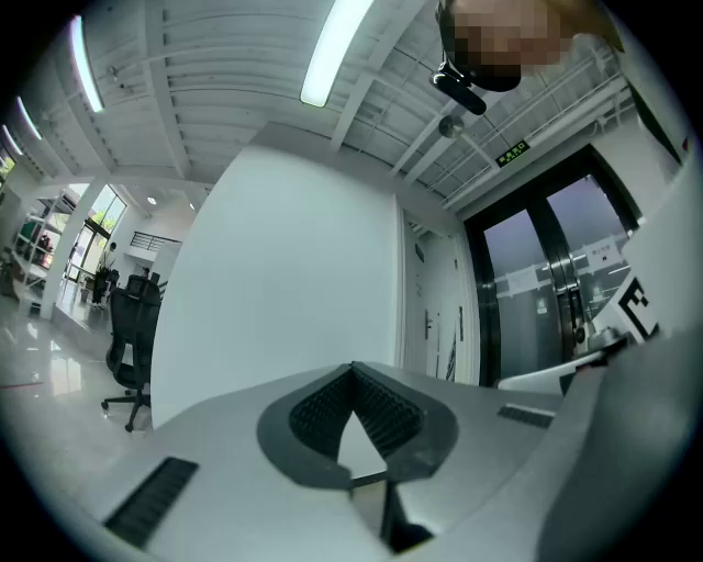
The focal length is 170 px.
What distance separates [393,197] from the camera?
149.9 centimetres

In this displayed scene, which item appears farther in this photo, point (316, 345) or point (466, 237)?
point (466, 237)

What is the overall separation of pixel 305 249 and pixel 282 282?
0.856ft

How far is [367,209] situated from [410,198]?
0.649 metres

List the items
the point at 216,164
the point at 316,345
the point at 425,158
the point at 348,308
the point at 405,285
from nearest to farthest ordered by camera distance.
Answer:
1. the point at 316,345
2. the point at 348,308
3. the point at 405,285
4. the point at 425,158
5. the point at 216,164

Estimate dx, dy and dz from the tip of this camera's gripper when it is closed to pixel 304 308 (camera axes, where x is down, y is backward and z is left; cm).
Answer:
(11.2, -82.3, 27.5)

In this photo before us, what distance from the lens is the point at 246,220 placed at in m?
0.933

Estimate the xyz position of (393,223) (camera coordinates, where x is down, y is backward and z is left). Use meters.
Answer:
(-0.501, -1.380, -0.375)

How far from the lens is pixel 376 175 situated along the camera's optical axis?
1.525m

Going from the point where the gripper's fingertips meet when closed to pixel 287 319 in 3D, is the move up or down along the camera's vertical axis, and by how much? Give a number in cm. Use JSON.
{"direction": "down", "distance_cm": 16.8}

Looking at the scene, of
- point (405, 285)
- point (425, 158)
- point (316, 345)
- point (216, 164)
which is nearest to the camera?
point (316, 345)

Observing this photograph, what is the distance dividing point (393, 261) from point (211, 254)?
1.240 meters

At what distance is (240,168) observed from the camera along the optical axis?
1.000 meters

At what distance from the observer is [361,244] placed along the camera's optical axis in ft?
3.961

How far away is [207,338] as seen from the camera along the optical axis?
0.688 metres

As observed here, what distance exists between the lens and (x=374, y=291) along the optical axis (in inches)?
44.80

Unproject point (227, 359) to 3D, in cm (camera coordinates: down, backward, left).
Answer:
(41.6, -70.3, 64.4)

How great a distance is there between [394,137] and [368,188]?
667mm

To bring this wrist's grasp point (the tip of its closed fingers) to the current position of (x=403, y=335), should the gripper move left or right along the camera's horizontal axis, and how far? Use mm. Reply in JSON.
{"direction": "right", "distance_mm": 365}

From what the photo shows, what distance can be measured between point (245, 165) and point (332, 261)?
1066 millimetres

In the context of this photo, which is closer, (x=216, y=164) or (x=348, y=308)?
(x=348, y=308)

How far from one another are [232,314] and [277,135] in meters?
1.652

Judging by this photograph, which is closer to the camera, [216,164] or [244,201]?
[244,201]

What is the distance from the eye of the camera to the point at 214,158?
5.209 feet

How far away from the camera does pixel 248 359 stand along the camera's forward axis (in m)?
0.746

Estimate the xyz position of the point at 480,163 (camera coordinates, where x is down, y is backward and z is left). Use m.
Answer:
(-1.306, -1.322, -1.437)

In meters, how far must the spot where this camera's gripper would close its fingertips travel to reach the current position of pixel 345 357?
0.927
